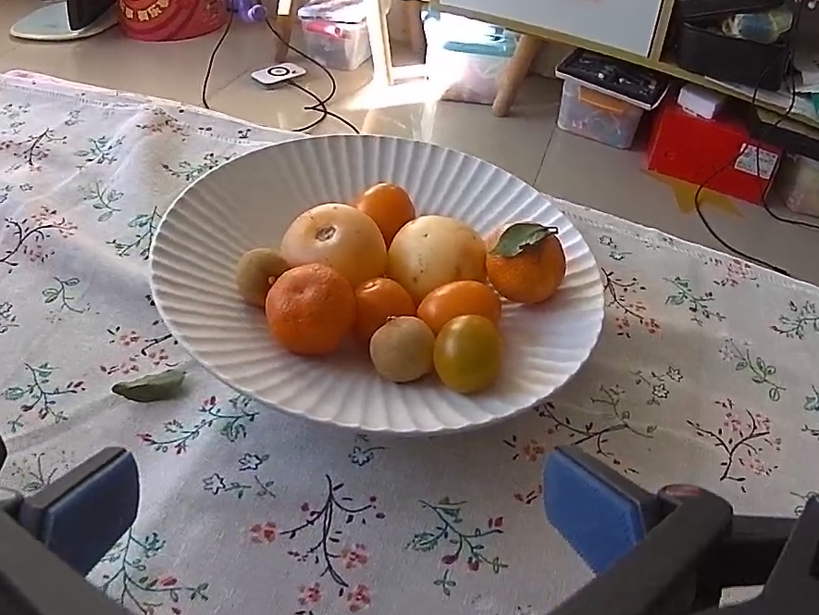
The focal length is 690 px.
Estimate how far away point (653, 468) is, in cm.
27.9
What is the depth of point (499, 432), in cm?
28.8
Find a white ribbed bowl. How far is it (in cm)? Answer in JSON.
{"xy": [241, 207], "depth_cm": 35.4}
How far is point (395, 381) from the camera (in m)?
0.281
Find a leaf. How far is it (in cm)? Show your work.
Location: (158, 387)
Opposite edges: (122, 396), (184, 380)
Apparent size = sqrt((184 - 122)**2 + (396 - 380)**2) = 64 px
True size ~ 3.0 cm
Distance = focal length * true size / apparent size = 690 * 3.0 / 64 = 32.3 cm
